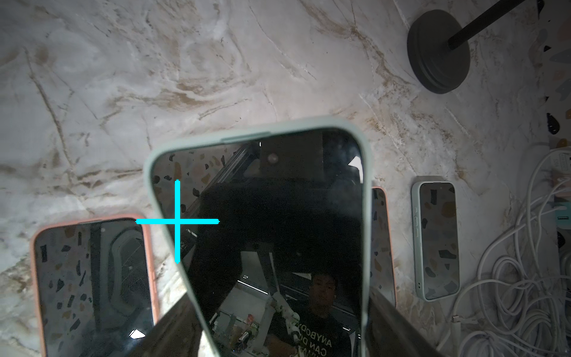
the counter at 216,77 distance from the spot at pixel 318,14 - 15.1 centimetres.
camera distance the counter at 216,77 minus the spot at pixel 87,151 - 3.6 centimetres.
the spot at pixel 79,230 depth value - 15.2 centimetres.
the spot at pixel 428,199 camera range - 27.0 centimetres.
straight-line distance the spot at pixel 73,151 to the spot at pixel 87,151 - 0.9 centimetres.
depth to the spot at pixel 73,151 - 16.3 centimetres.
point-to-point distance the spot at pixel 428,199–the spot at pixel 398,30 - 22.7 centimetres.
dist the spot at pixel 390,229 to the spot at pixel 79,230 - 31.4 centimetres.
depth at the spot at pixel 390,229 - 26.0 centimetres.
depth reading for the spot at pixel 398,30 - 28.5 centimetres.
